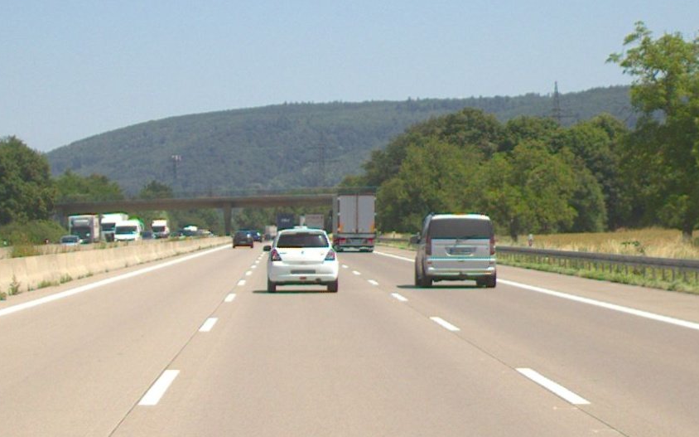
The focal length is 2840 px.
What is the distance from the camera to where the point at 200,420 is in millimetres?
22275

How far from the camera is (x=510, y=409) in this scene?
23.5 meters

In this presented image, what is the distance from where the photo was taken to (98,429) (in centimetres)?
2109

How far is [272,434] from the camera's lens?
2095 cm

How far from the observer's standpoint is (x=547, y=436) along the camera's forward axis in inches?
808

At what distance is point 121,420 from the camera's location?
875 inches
